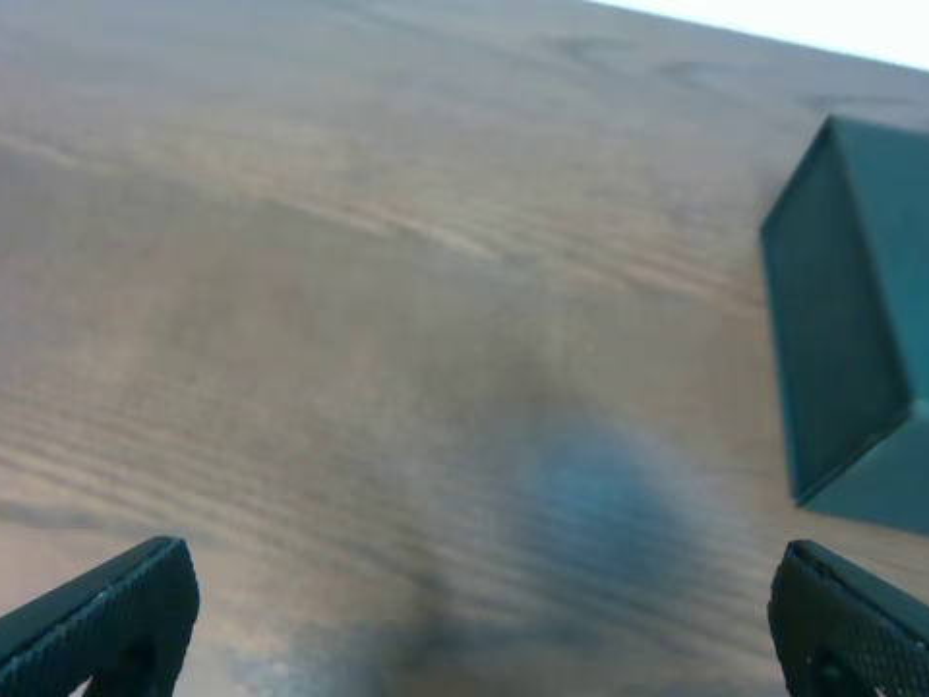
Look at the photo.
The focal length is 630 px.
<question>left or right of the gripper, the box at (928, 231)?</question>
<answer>From what I can see, right.</answer>
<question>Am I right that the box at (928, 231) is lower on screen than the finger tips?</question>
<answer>No.</answer>
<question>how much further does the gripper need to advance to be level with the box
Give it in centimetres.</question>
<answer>Roughly 18.8 centimeters ahead of the tips.</answer>
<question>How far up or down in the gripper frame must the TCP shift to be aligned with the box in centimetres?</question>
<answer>Roughly 0.2 centimeters up.</answer>
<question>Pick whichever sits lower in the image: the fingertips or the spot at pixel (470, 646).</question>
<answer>In the image, the spot at pixel (470, 646) appears lower than the fingertips.</answer>
